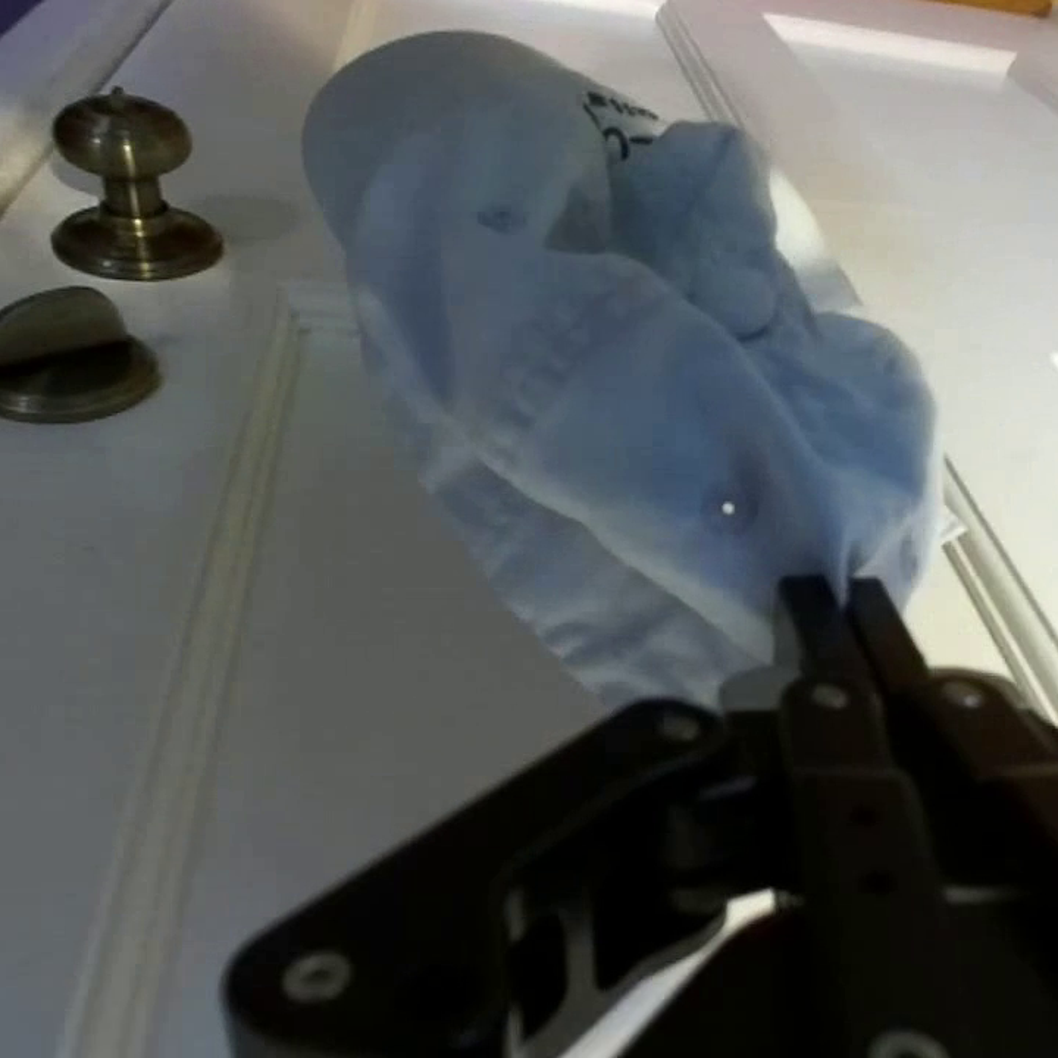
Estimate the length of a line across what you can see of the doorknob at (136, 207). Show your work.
Physical size ≈ 7.4 cm
Edge pixels: (136, 96), (136, 279)
Apparent size = 279 − 96 = 183 px
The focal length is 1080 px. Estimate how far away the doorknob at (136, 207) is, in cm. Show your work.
Depth = focal length × physical size / apparent size = 1080 × 7.4 / 183 = 43.7 cm
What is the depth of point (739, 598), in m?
0.166
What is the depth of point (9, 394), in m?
0.375
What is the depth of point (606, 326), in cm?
16.8
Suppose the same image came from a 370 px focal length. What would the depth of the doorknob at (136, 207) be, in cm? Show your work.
Depth = focal length × physical size / apparent size = 370 × 7.4 / 183 = 15.0 cm
